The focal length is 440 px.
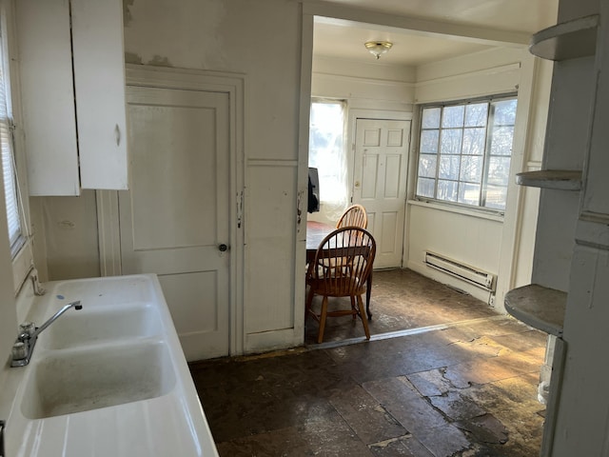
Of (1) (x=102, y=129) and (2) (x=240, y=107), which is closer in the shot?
(1) (x=102, y=129)

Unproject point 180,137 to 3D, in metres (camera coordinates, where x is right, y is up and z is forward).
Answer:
(-0.81, 0.59, 2.85)

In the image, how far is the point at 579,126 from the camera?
4.42ft

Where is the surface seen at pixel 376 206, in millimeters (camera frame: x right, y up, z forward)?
(903, 281, 5512)

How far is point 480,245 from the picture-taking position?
4617 mm

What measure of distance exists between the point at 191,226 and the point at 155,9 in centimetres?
134

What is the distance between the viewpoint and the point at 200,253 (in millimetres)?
3023

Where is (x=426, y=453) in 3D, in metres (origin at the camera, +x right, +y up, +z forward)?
(0.62, -1.14, 2.22)

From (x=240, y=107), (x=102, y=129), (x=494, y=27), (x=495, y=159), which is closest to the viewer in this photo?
(x=102, y=129)

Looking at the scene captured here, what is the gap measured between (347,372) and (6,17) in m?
2.68

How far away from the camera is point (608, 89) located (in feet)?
3.13

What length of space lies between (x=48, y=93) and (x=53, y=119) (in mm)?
106

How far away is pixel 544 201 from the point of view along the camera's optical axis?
1477mm

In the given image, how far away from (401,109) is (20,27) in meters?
4.37

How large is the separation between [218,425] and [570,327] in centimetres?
197

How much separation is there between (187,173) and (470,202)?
3.20m

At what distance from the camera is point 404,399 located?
2.72 m

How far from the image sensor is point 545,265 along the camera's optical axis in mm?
1490

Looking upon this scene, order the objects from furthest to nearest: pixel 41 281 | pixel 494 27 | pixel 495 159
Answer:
pixel 495 159 > pixel 494 27 > pixel 41 281

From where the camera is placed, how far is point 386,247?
568 centimetres

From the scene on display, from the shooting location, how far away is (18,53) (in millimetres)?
1787

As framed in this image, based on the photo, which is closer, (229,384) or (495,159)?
(229,384)

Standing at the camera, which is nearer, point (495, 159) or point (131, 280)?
point (131, 280)
